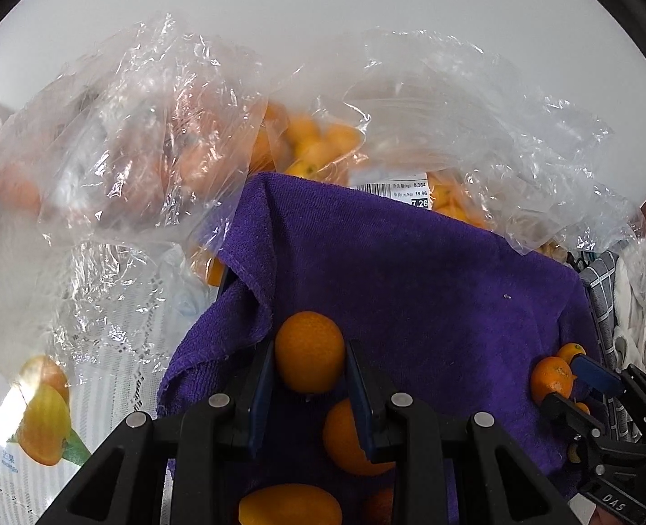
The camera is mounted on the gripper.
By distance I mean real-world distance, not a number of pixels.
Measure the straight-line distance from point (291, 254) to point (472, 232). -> 0.122 m
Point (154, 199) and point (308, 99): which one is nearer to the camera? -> point (154, 199)
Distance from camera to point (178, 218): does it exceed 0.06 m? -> yep
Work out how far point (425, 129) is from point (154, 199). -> 0.180 m
